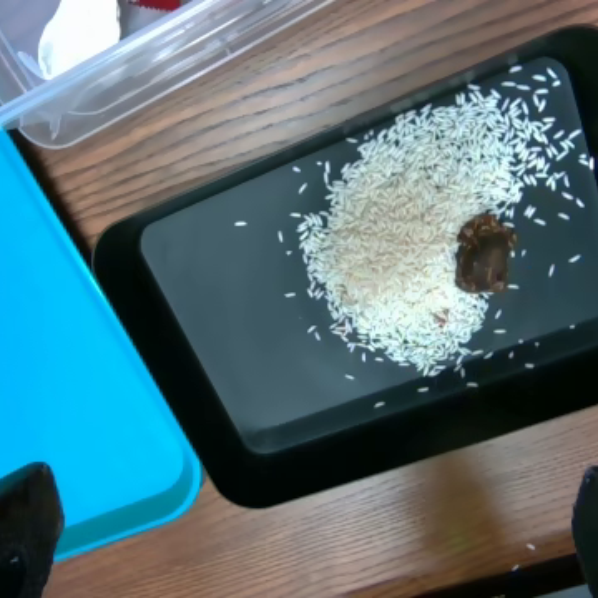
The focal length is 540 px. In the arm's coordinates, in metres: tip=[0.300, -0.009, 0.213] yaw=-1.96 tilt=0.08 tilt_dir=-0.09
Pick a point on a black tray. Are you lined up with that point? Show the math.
Black tray: pixel (218, 449)
Where the gripper would land: (327, 226)
Offset right in the image ≈ -0.066 m
Offset up in the image ≈ -0.139 m
Image right, in the arm's axes = (cos(yaw), sin(yaw)) = (cos(-1.96), sin(-1.96)) = (-0.379, -0.925)
Image up, in the arm's axes = (-sin(yaw), cos(yaw)) = (0.925, -0.379)
Move = offset right × image right + offset up × image up = -0.066 × (-0.379, -0.925) + (-0.139) × (0.925, -0.379) = (-0.104, 0.114) m
Goal = tip + move = (0.300, -0.009) + (-0.104, 0.114) = (0.196, 0.105) m
Distance to move = √((-0.104)² + 0.114²) = 0.154 m
Lined up (within 0.02 m)? 0.154 ≥ 0.02, so no
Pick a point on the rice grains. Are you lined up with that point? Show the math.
Rice grains: pixel (402, 264)
Where the gripper would land: (327, 226)
Offset right in the image ≈ 0.043 m
Offset up in the image ≈ -0.019 m
Image right, in the arm's axes = (cos(yaw), sin(yaw)) = (cos(-1.96), sin(-1.96)) = (-0.379, -0.925)
Image up, in the arm's axes = (-sin(yaw), cos(yaw)) = (0.925, -0.379)
Move = offset right × image right + offset up × image up = 0.043 × (-0.379, -0.925) + (-0.019) × (0.925, -0.379) = (-0.034, -0.033) m
Goal = tip + move = (0.300, -0.009) + (-0.034, -0.033) = (0.266, -0.042) m
Distance to move = √((-0.034)² + (-0.033)²) = 0.047 m
Lined up (within 0.02 m)? 0.047 ≥ 0.02, so no
